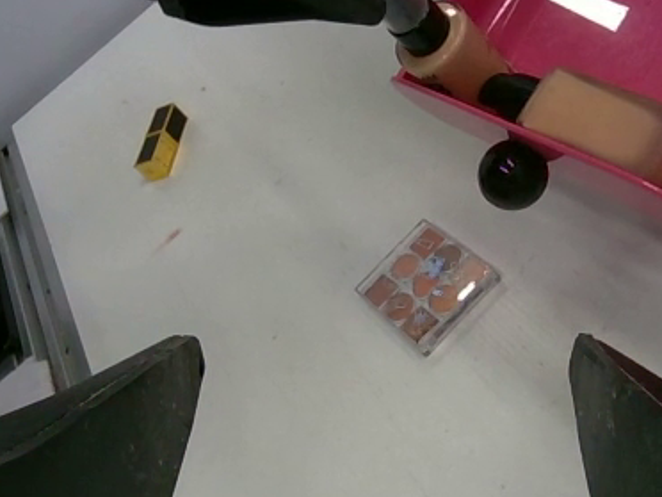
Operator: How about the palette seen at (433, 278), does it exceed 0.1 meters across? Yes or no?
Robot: No.
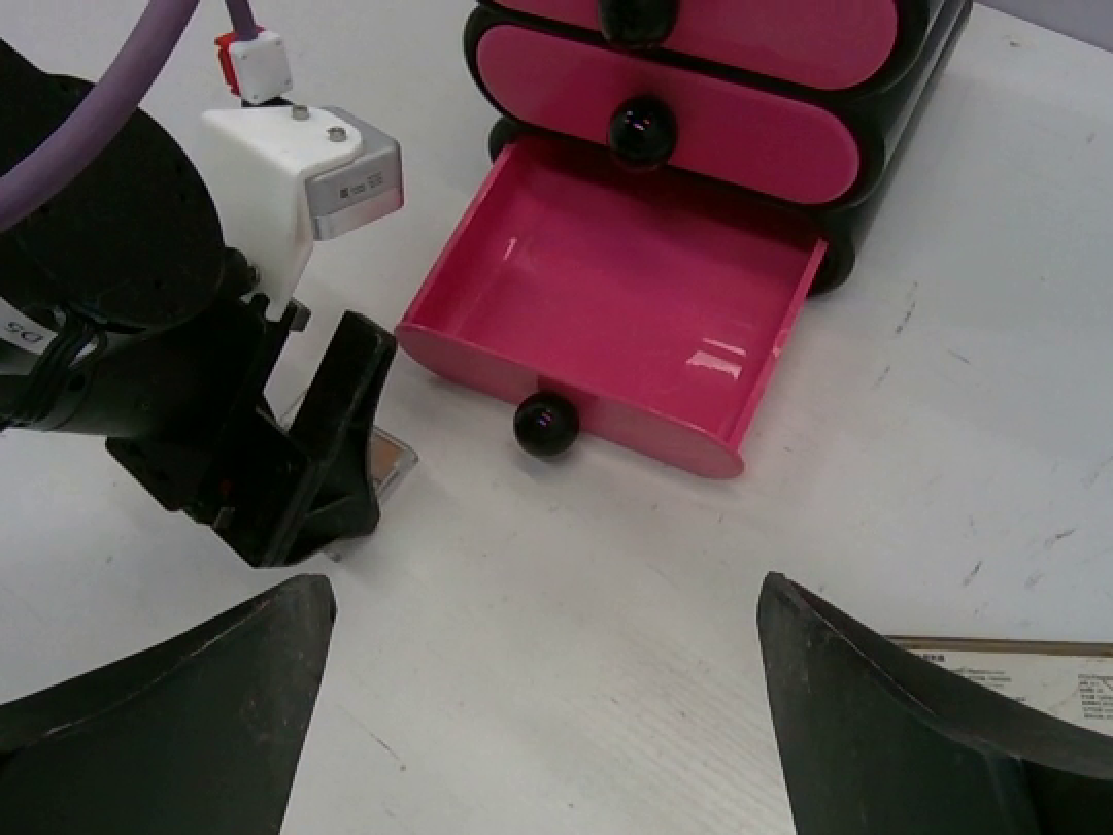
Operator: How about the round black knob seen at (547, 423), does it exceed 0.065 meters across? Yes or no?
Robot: No.
